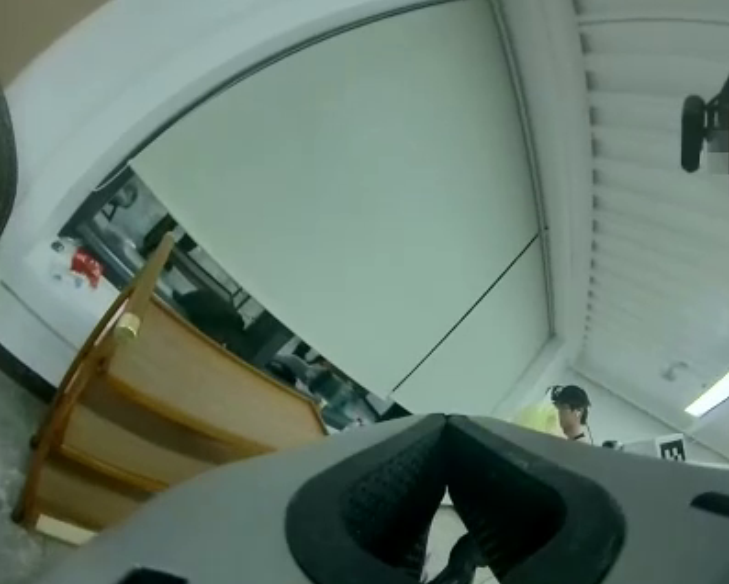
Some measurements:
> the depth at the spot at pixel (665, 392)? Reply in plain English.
Somewhere near 2.06 m.
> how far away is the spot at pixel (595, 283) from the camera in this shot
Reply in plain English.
Depth: 2.20 m.
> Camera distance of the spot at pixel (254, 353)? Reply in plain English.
Its depth is about 1.28 m.
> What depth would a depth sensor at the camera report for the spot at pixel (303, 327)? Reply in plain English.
That's 1.27 m.
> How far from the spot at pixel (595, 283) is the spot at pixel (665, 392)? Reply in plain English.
It's about 1.91 m.
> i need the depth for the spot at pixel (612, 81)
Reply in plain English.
It's roughly 0.97 m from the lens.
